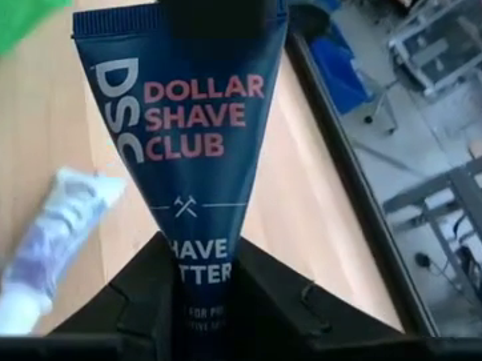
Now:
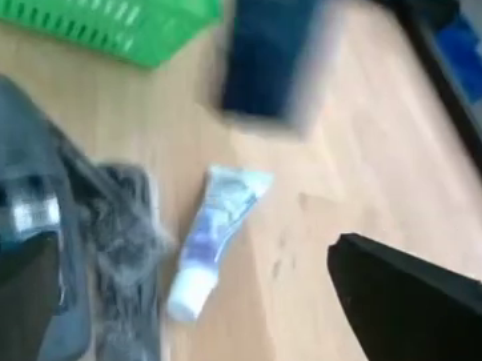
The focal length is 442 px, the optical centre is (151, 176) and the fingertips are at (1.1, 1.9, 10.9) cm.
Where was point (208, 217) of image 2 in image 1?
[41, 230]
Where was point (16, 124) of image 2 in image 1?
out of view
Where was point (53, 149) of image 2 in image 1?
out of view
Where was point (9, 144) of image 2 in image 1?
out of view
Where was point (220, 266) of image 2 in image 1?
[57, 286]
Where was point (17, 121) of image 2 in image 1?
out of view
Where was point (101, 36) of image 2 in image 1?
out of view
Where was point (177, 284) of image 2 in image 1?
out of view
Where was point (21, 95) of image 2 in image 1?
out of view
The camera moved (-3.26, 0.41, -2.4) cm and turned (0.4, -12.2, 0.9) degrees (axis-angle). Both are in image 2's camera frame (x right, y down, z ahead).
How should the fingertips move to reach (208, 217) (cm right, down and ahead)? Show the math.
Match in image 1: (41, 230)
Lens distortion: small
Corrected for the turn = (41, 230) rotated by (-0.4, 12.2, -0.9) degrees = (138, 232)
Shift in x = 138 - 208 = -70 px
Pixels from centre = 138 - 151 = -13 px
Depth = (focal length · move right - pixels from centre · move ahead) / shift = (442 · (-3.26) - (-13) · (-2.4)) / (-70) = (-1440.92 - 31.2) / (-70) = -1472.12 / (-70) = 21.0 cm
Right of the camera = (x - centre x) · depth / focal length = (208 - 151) · 21.0 / 442 = 2.7 cm
Down from the camera = (y - centre y) · depth / focal length = (217 - 176) · 21.0 / 442 = 1.9 cm
Offset = (right, down, depth) - fingertips = (2.7, 1.9, 21.0) - (1.1, 1.9, 10.9) = (1.6, 0.0, 10.1) cm
Would closing now pinch that exact spot? no
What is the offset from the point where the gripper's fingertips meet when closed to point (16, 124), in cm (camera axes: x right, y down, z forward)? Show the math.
Match in image 1: out of view, so can't triangulate
Estimated depth ≈ 17.0 cm
Right of the camera = (x - centre x) · depth / focal length = (16 - 151) · 17.0 / 442 = -5.2 cm
Down from the camera = (y - centre y) · depth / focal length = (124 - 176) · 17.0 / 442 = -2.0 cm
Offset = (right, down, depth) - fingertips = (-5.2, -2.0, 17.0) - (1.1, 1.9, 10.9) = (-6.3, -3.9, 6.1) cm
Would closing now pinch that exact spot? no
